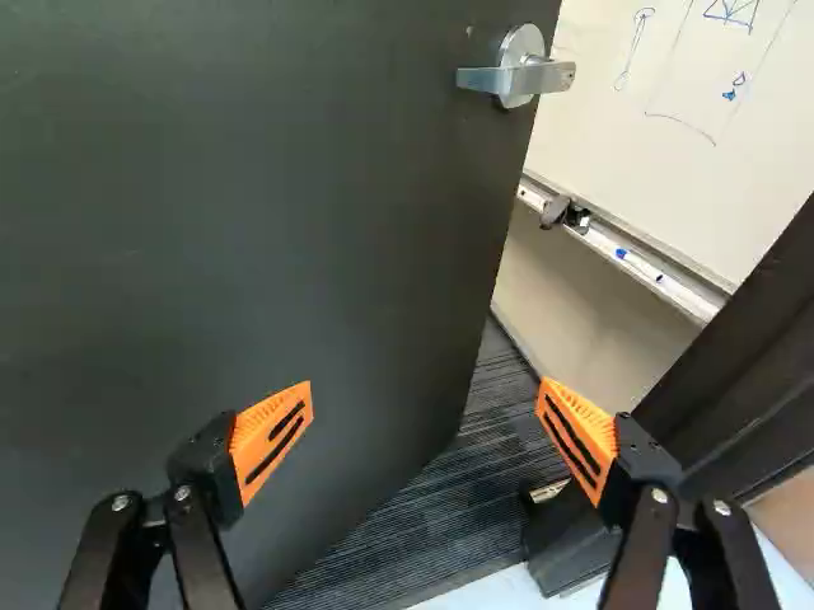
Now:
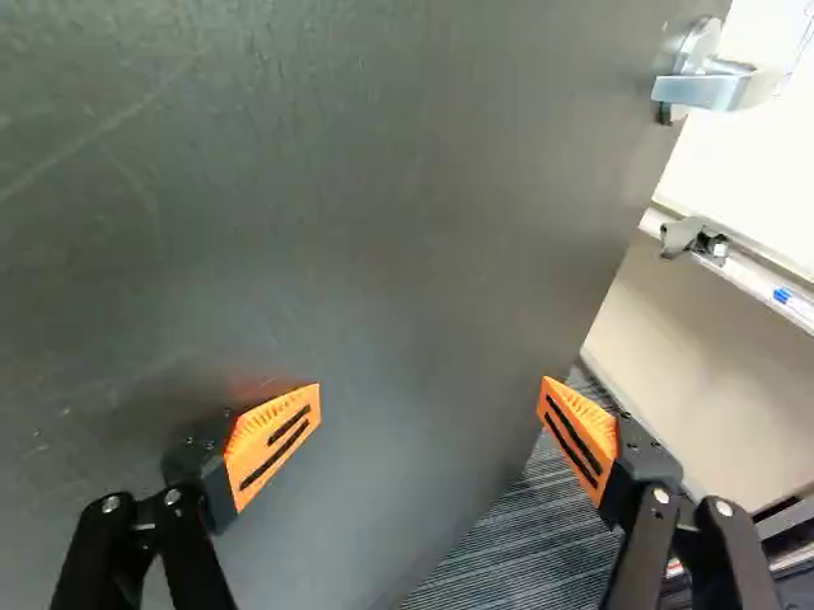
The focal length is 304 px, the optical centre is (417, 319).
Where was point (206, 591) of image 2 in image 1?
on the gripper
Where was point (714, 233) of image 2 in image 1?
[580, 207]
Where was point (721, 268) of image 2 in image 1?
[583, 236]
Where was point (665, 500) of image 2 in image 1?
on the gripper
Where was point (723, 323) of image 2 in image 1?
[601, 287]
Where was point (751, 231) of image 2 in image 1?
[604, 205]
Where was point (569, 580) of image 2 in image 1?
[476, 507]
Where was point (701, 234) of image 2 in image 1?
[570, 209]
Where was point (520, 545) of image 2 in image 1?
[439, 481]
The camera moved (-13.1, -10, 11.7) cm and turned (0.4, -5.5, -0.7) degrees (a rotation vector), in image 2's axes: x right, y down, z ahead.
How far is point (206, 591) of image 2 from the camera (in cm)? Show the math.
Same point in image 1: it moves with the camera, so can't triangulate
Depth ~ 7.7 cm
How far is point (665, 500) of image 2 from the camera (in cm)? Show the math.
Same point in image 1: it moves with the camera, so can't triangulate
Depth ~ 10.2 cm
